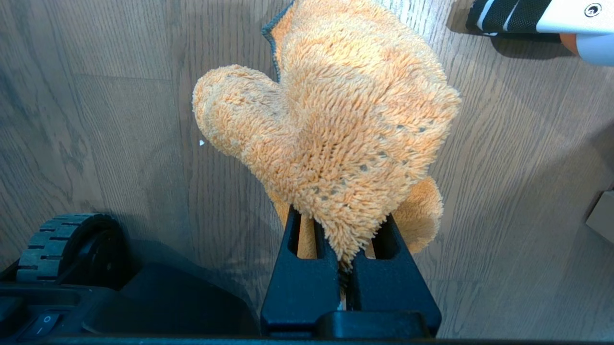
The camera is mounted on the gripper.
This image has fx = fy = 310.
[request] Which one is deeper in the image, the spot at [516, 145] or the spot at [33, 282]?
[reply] the spot at [516, 145]
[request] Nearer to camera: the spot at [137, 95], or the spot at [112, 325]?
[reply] the spot at [112, 325]
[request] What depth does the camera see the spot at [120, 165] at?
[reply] approximately 17.4 in
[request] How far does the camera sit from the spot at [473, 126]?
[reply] approximately 15.7 in
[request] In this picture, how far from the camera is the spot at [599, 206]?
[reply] approximately 17.0 in
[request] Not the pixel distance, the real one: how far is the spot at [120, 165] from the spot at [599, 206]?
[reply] approximately 26.8 in
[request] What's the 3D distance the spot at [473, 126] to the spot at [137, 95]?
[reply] approximately 17.1 in
